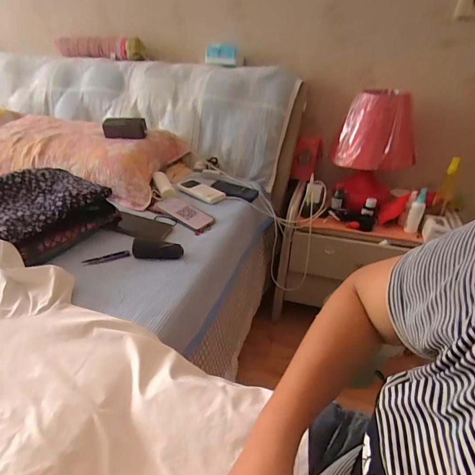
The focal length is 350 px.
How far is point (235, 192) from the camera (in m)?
1.050
